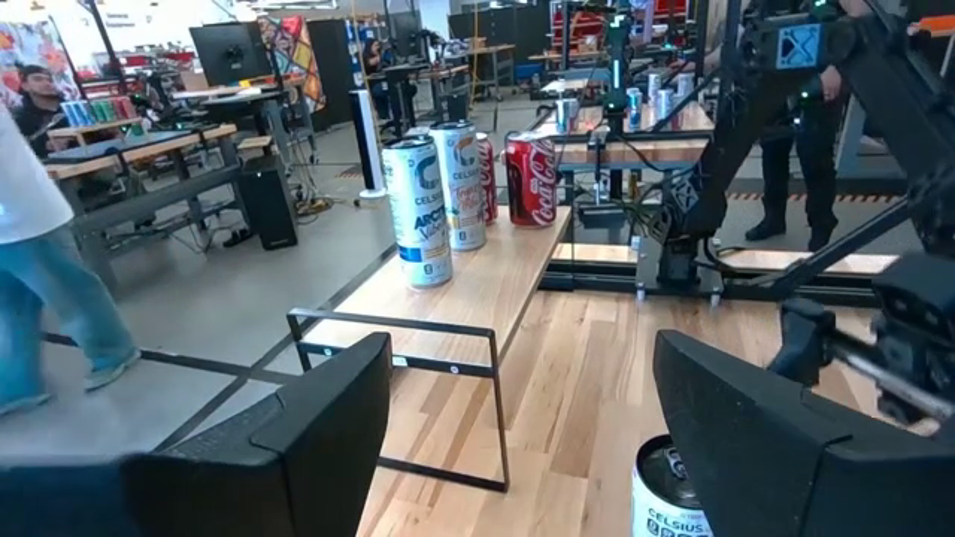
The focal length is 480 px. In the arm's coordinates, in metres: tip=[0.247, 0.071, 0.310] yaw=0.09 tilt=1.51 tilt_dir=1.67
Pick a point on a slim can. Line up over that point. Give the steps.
Slim can: pixel (409, 155)
Where the gripper would land: below the picture
Error right in the picture ~ -0.085 m
Error up in the picture ~ 0.387 m
Picture right, in the arm's axes = (cos(yaw), sin(yaw)) = (cos(0.09), sin(0.09)) = (0.996, 0.090)
Picture up, in the arm's axes = (-sin(yaw), cos(yaw)) = (-0.090, 0.996)
Move = error right * picture right + error up * picture up = -0.085 * (0.996, 0.090) + 0.387 * (-0.090, 0.996) = (-0.119, 0.378) m
New position = tip + move = (0.247, 0.071) + (-0.119, 0.378) = (0.128, 0.449) m
Length of the move = sqrt((-0.119)**2 + 0.378**2) = 0.396 m
Lined up to begin with (within 0.02 m)? 0.396 >= 0.02, so no
